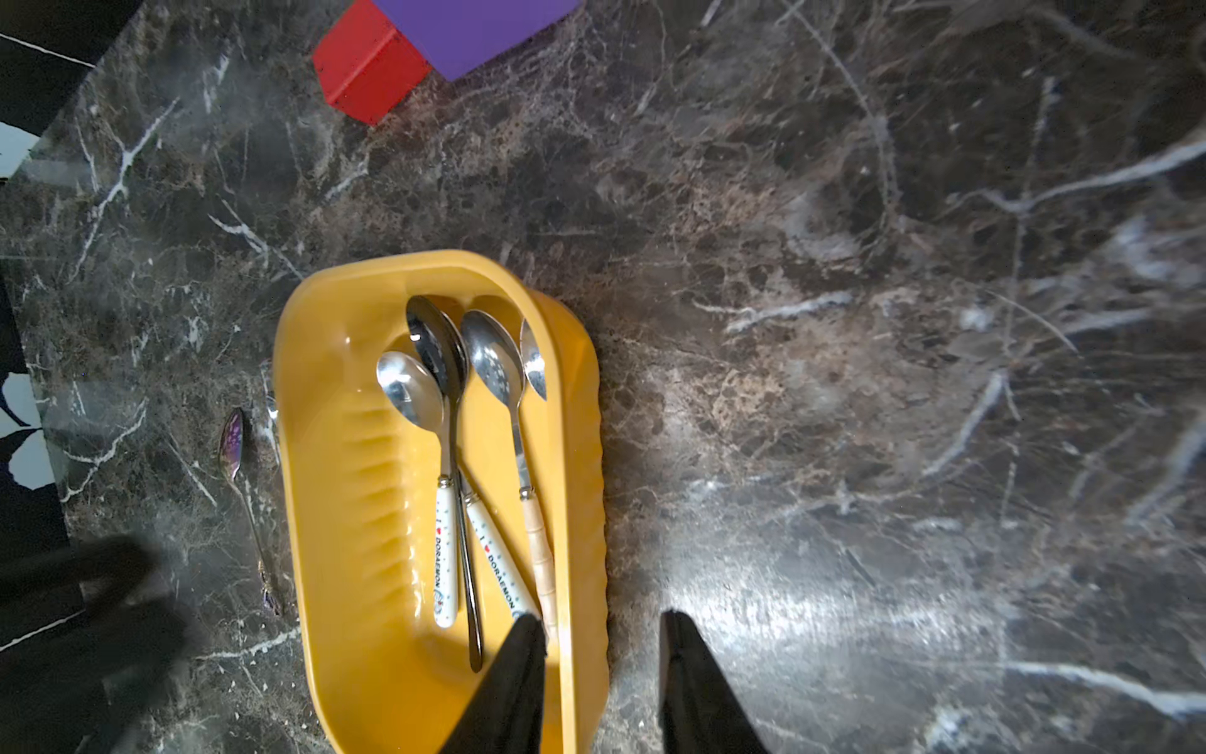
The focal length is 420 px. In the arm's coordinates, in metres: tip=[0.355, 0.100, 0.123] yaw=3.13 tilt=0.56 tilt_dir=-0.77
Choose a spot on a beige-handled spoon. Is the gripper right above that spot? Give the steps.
Beige-handled spoon: pixel (492, 344)
Spot straight below the gripper: (700, 482)
Offset right in the image: about -0.098 m
Offset up in the image: about 0.061 m
Image right, in the arm's axes = (cos(yaw), sin(yaw)) = (cos(3.13), sin(3.13)) = (-1.000, 0.012)
Image up, in the arm's axes = (-sin(yaw), cos(yaw)) = (-0.012, -1.000)
Move = offset right * image right + offset up * image up = -0.098 * (-1.000, 0.012) + 0.061 * (-0.012, -1.000) = (0.097, -0.062) m
New position = tip + move = (0.355, 0.100) + (0.097, -0.062) = (0.452, 0.038) m
Length of the move = sqrt(0.097^2 + (-0.062)^2) = 0.115 m
Lined up (within 0.02 m)? 0.115 >= 0.02, so no
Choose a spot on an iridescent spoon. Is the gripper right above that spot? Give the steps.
Iridescent spoon: pixel (232, 433)
Spot straight below the gripper: (700, 482)
Offset right in the image: about -0.367 m
Offset up in the image: about -0.005 m, after correcting for the viewing angle (in raw pixels, the point is above the landing spot)
Image right, in the arm's axes = (cos(yaw), sin(yaw)) = (cos(3.13), sin(3.13)) = (-1.000, 0.012)
Image up, in the arm's axes = (-sin(yaw), cos(yaw)) = (-0.012, -1.000)
Move = offset right * image right + offset up * image up = -0.367 * (-1.000, 0.012) + (-0.005) * (-0.012, -1.000) = (0.367, 0.001) m
New position = tip + move = (0.355, 0.100) + (0.367, 0.001) = (0.722, 0.101) m
Length of the move = sqrt(0.367^2 + 0.001^2) = 0.367 m
Lined up (within 0.02 m)? 0.367 >= 0.02, so no
